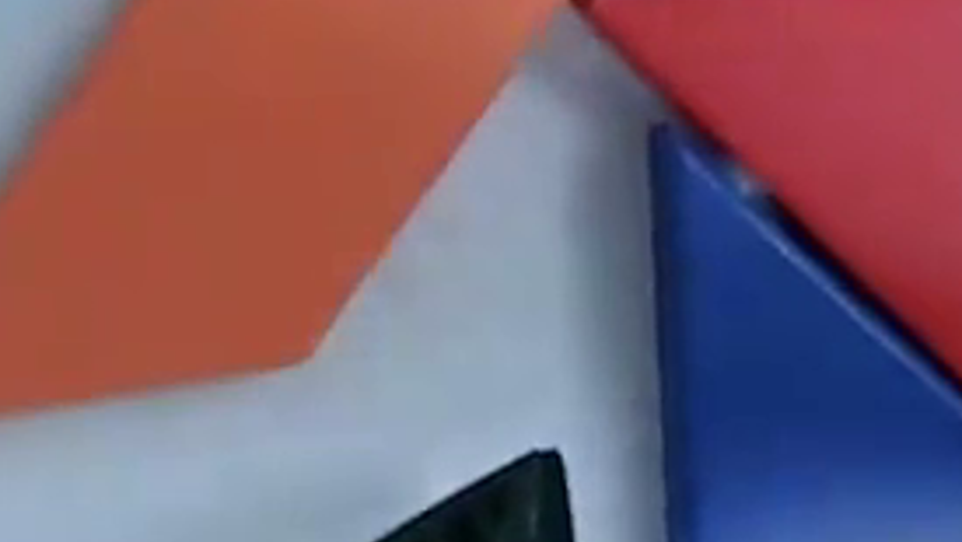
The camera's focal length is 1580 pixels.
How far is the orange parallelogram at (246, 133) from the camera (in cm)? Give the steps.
Actual size ≈ 2.6 cm
Opposite edges: (107, 31), (391, 240)
Size in pixels = sqrt((391 - 107)^2 + (240 - 31)^2) = 353 px
Distance = focal length * actual size / size in pixels = 1580 * 2.6 / 353 = 11.6 cm
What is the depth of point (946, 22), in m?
0.123
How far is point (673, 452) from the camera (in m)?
0.129
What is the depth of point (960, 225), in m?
0.126
